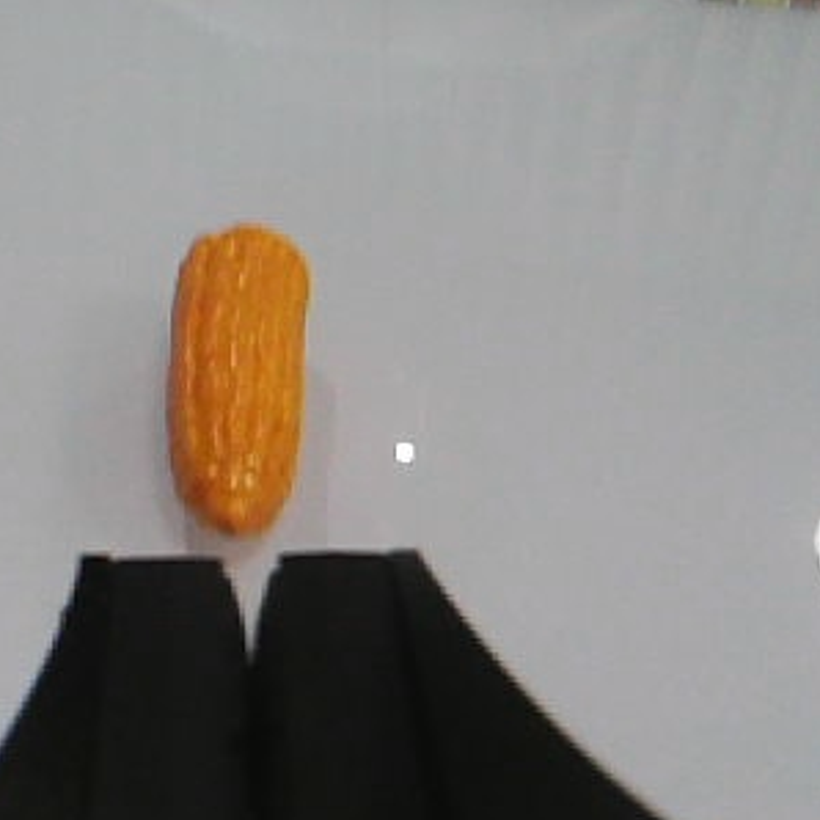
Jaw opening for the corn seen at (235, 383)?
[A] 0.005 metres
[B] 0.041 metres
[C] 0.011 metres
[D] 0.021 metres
B
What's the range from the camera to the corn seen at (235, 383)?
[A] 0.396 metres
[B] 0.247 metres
A
